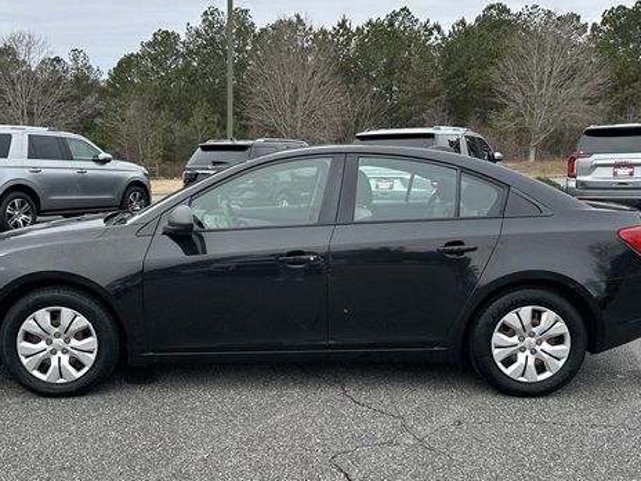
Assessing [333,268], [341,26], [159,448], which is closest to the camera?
[159,448]

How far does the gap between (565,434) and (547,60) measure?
142 ft

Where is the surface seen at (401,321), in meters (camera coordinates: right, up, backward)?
(0.49, -0.49, -4.23)

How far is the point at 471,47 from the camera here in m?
54.0

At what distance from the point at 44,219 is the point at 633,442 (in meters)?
12.9

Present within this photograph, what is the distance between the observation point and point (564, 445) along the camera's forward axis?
3616 mm

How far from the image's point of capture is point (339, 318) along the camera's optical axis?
13.8 feet

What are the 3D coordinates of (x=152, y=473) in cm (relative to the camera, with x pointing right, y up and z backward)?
(-80, -111, -324)

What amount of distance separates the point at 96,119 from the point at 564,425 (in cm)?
4834

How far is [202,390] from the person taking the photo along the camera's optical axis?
14.2 feet

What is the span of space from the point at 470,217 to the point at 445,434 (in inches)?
53.3

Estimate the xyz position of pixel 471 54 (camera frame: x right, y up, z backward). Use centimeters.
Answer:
(1158, 1425, -5392)

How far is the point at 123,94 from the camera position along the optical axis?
164 feet

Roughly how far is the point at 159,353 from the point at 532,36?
148 feet

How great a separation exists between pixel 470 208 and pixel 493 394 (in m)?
1.17

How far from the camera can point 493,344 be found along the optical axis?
4.23 meters

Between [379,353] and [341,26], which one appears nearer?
[379,353]

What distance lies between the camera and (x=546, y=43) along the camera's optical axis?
4364 centimetres

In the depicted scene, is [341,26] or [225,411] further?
[341,26]

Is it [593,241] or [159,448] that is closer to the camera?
[159,448]

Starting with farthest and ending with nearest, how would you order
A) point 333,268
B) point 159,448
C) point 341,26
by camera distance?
1. point 341,26
2. point 333,268
3. point 159,448

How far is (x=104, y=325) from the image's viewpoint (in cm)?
413

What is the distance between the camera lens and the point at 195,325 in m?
4.16
